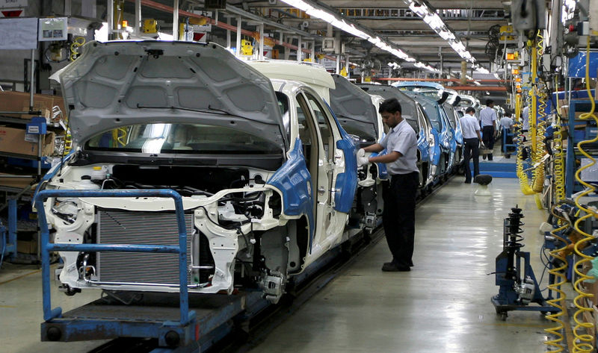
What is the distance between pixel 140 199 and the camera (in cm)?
481

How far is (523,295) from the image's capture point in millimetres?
6242

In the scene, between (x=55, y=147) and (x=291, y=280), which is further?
(x=55, y=147)

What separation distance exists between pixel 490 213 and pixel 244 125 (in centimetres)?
904

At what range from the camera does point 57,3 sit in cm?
1338

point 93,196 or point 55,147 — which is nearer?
point 93,196

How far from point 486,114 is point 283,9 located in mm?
8485

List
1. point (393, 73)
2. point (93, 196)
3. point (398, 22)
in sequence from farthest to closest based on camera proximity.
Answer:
point (393, 73)
point (398, 22)
point (93, 196)

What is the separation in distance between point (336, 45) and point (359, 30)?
2.79 meters

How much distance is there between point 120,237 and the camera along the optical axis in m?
4.87

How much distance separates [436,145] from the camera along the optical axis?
15.0m

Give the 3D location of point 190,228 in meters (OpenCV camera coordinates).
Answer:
(-0.65, 0.31, 4.80)

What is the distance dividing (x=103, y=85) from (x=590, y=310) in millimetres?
3506

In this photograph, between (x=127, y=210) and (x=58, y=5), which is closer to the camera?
(x=127, y=210)

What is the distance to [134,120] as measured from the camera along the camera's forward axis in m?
5.46

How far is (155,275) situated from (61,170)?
124 centimetres

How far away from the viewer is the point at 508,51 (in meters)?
21.6

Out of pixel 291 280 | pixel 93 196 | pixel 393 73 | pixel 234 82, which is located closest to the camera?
pixel 93 196

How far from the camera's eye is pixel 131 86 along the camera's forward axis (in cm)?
544

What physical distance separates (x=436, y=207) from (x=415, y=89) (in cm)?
722

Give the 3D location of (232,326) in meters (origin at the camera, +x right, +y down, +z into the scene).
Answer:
(-0.47, 1.05, 5.56)

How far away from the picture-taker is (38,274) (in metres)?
8.08

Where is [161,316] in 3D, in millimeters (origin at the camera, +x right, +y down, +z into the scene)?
(-819, 830, 4742)
